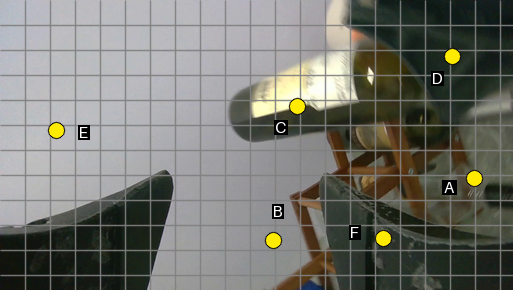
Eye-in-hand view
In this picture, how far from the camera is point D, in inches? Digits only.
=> 6
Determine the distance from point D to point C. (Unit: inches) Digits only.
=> 5
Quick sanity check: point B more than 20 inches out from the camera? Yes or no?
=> Yes
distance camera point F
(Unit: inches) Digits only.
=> 3
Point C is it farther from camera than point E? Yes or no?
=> No
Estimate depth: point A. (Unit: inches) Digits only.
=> 16
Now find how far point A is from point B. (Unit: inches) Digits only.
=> 17
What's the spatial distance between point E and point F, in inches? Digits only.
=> 24
